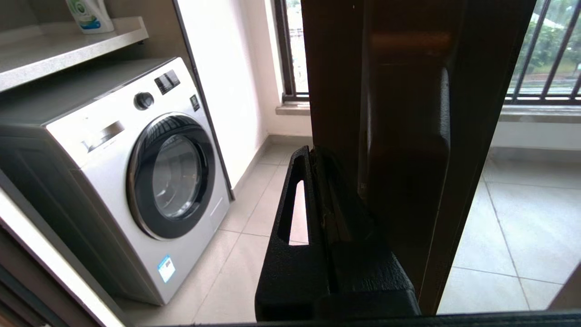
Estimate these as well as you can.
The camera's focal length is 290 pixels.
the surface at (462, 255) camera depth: 116.3 centimetres
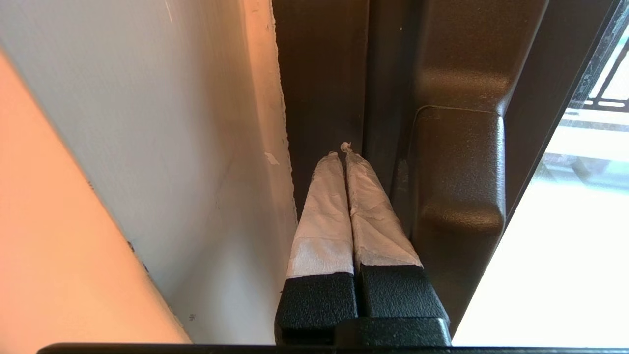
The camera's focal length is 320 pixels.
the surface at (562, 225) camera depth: 133.1 centimetres
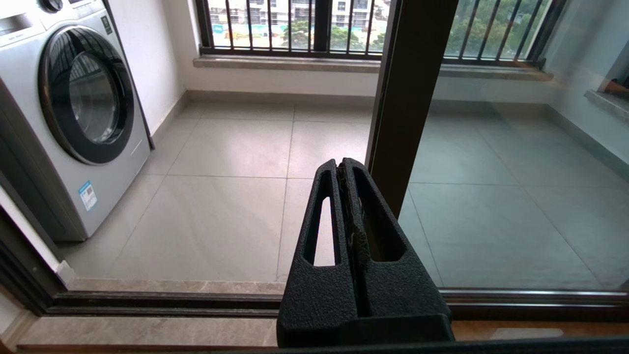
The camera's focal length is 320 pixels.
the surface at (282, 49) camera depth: 208.1 centimetres
